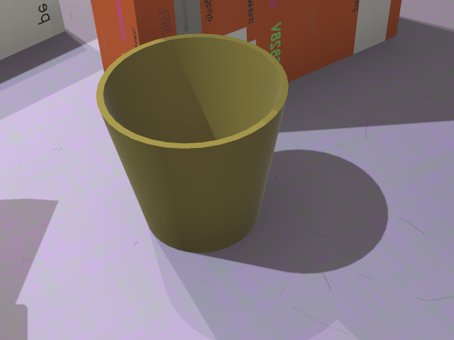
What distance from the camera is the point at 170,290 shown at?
0.308m

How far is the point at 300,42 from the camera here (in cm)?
40.4

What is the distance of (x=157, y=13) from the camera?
0.335m

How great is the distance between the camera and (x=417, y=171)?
0.359m

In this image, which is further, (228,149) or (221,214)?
(221,214)

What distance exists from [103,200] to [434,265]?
166 mm

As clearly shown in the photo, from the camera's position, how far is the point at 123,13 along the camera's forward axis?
34.2 cm

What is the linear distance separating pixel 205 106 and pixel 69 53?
153mm

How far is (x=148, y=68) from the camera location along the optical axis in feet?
1.049

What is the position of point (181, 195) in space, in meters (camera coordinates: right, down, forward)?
(-0.019, 0.011, 0.287)

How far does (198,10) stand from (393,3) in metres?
0.148

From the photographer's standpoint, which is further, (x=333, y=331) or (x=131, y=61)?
(x=131, y=61)

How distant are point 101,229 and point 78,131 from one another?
0.263 ft

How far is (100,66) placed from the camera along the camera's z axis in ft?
1.440

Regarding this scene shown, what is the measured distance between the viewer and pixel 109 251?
32.6cm

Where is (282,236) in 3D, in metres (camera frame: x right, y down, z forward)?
(0.027, 0.032, 0.329)

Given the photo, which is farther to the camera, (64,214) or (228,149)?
(64,214)
